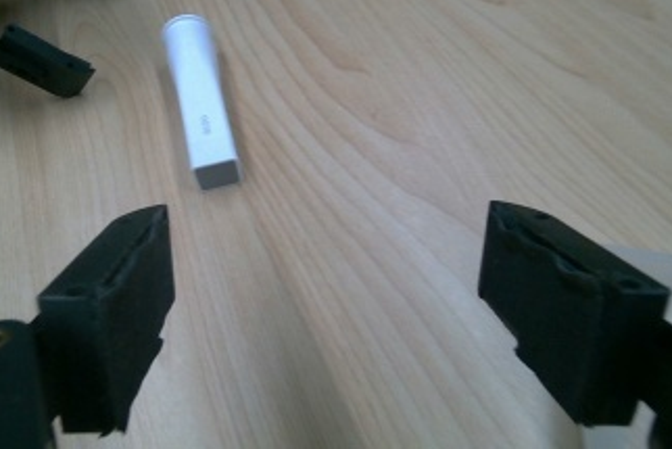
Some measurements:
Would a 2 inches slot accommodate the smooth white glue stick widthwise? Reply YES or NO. YES
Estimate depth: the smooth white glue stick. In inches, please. 8.4 inches
